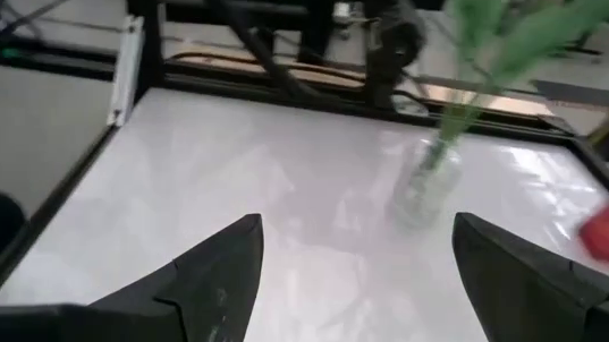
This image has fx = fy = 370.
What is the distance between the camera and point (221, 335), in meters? 0.075
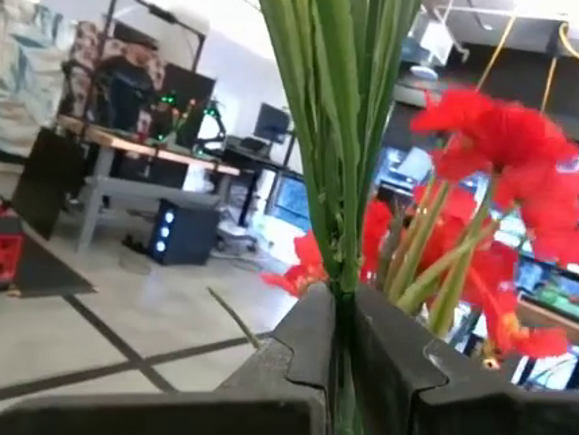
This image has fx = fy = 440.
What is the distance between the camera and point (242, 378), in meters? 0.061
